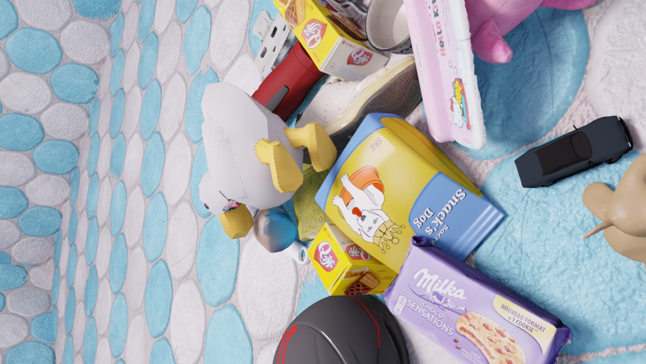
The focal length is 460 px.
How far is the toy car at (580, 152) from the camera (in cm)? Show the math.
Opposite edges: (518, 171), (629, 132)
Actual size across the view ≈ 12.3 cm
Apparent size = √((629 − 518)² + (171 − 132)²) = 118 px
Distance = focal length × actual size ÷ apparent size = 460 × 12.3 ÷ 118 = 47.9 cm
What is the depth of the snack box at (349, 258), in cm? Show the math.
Opposite edges: (313, 240), (382, 293)
Actual size across the view ≈ 12.5 cm
Apparent size = √((382 − 313)² + (293 − 240)²) = 87 px
Distance = focal length × actual size ÷ apparent size = 460 × 12.5 ÷ 87 = 66.1 cm
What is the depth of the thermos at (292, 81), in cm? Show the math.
Opposite edges: (306, 51), (262, 105)
Actual size across the view ≈ 13.2 cm
Apparent size = √((306 − 262)² + (105 − 51)²) = 70 px
Distance = focal length × actual size ÷ apparent size = 460 × 13.2 ÷ 70 = 86.7 cm
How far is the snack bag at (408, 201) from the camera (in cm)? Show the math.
Opposite edges: (345, 147), (465, 258)
Actual size across the view ≈ 21.7 cm
Apparent size = √((465 − 345)² + (258 − 147)²) = 163 px
Distance = focal length × actual size ÷ apparent size = 460 × 21.7 ÷ 163 = 61.2 cm
